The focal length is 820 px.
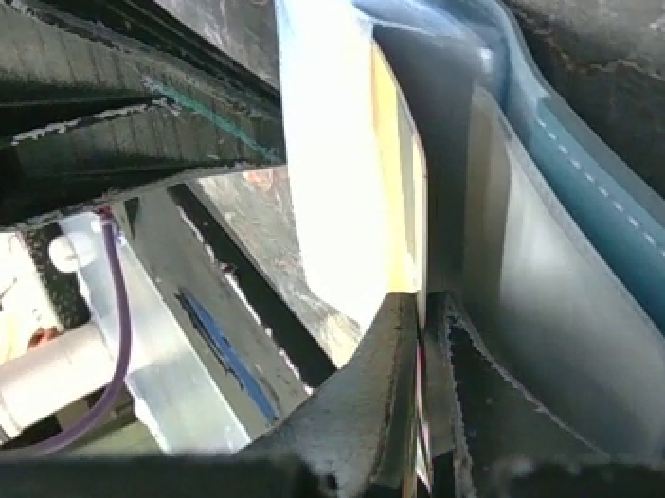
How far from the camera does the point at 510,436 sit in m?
0.082

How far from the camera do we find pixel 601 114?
4.42 inches

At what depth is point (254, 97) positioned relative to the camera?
19.6 centimetres

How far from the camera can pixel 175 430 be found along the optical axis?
2.313 ft

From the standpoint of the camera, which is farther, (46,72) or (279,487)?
(46,72)

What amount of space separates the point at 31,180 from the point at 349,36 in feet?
0.310

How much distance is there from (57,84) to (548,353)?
0.407ft

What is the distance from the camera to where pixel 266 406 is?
0.374 m

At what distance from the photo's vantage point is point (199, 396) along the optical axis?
52.2 cm

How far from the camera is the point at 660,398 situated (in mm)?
100

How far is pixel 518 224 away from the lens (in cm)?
12.5

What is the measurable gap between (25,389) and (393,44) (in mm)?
943

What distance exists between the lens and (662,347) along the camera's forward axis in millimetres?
100

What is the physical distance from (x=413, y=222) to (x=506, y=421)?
6.5 cm

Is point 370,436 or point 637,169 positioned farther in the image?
point 637,169

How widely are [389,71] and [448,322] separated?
0.149ft

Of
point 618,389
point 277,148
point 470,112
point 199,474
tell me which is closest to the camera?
point 199,474

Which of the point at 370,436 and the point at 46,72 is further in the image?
the point at 46,72

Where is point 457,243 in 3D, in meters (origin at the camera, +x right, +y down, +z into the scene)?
(0.022, -0.001, 0.143)

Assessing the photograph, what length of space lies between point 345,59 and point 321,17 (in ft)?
0.034

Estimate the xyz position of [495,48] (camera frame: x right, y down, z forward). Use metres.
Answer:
(0.025, -0.031, 0.122)

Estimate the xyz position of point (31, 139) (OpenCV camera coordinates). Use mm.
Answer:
(-68, -25, 195)

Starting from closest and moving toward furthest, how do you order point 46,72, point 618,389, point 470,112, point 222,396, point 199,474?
point 199,474 < point 618,389 < point 470,112 < point 46,72 < point 222,396
